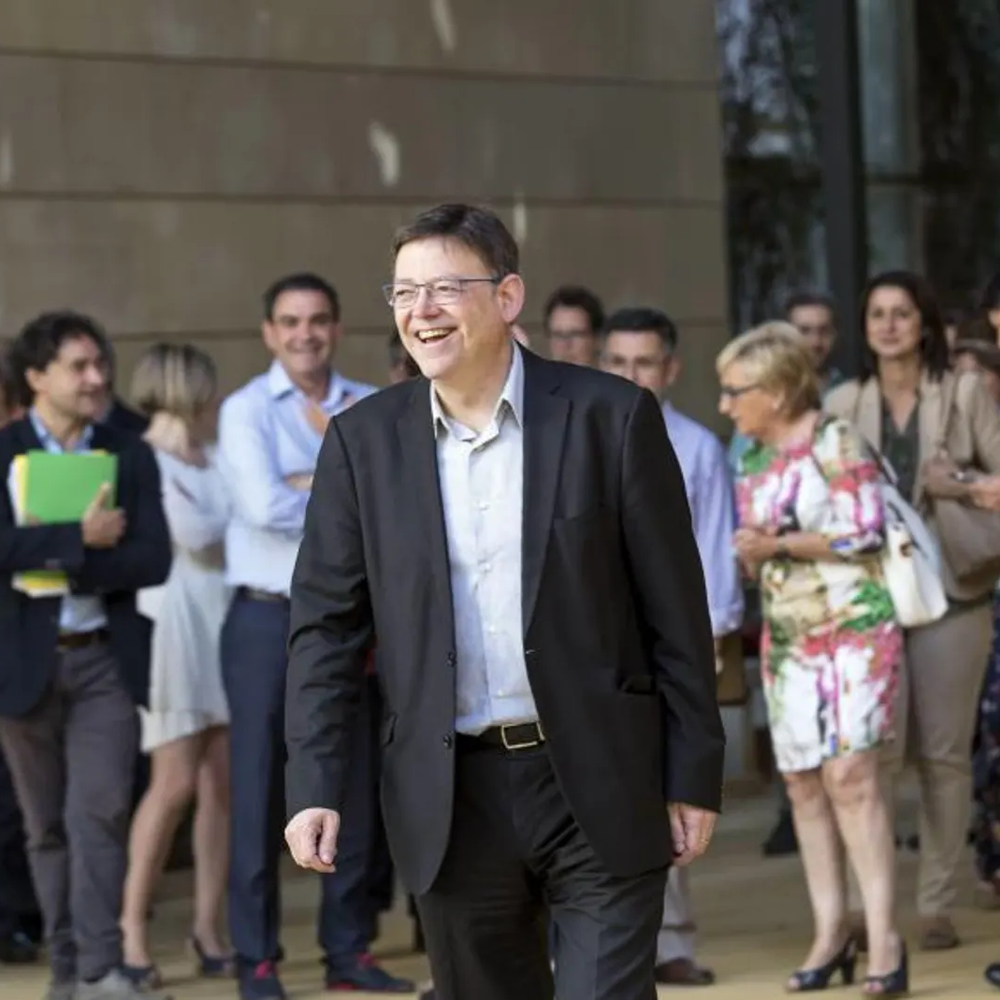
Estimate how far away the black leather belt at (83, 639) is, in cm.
1771.9
